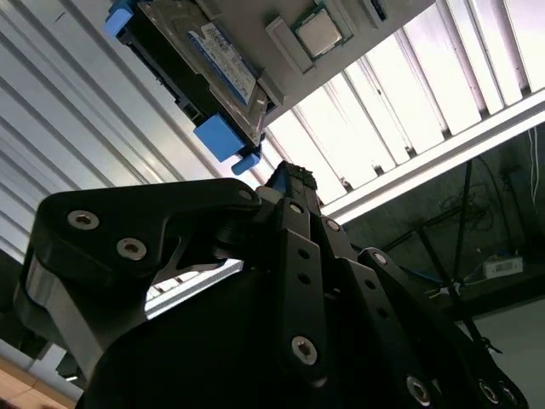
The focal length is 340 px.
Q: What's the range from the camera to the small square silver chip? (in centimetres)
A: That's 30.1cm.
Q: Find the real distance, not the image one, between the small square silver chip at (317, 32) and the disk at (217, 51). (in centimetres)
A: It comes to 10.6cm.
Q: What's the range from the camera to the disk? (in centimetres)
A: Roughly 24.6cm.
